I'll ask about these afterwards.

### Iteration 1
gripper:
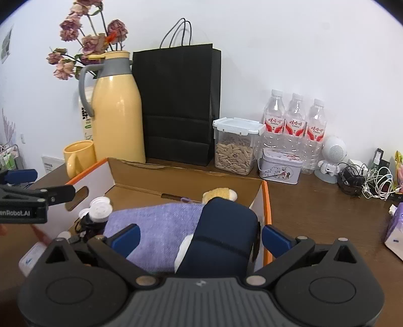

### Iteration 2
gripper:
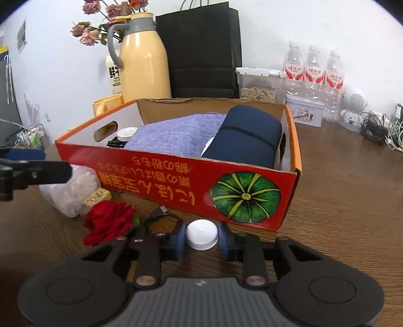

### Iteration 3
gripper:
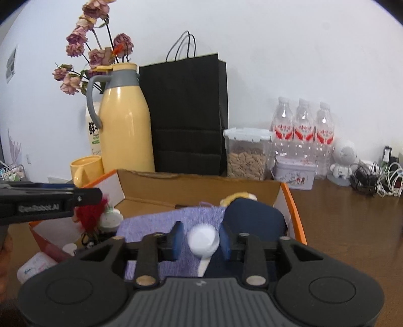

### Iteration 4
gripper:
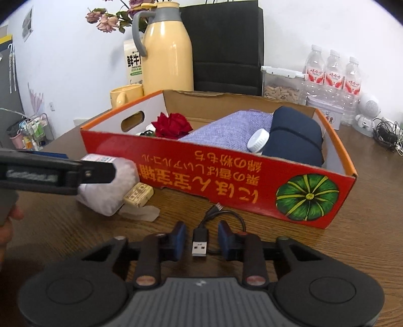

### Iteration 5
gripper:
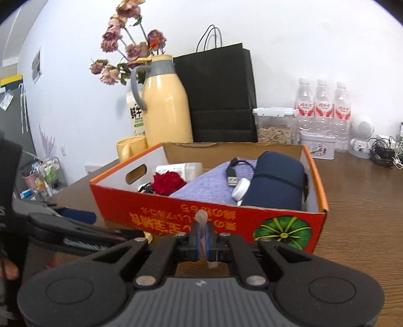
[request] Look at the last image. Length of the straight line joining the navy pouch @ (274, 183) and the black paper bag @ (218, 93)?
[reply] 16.0 inches
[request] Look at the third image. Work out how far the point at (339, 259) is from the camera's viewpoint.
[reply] 8.0 inches
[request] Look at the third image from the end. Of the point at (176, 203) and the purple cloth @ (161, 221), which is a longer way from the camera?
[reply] the point at (176, 203)
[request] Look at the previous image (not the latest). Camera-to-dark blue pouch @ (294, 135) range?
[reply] 7.2 inches
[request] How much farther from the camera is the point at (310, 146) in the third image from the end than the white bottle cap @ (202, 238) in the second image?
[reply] 12.5 inches
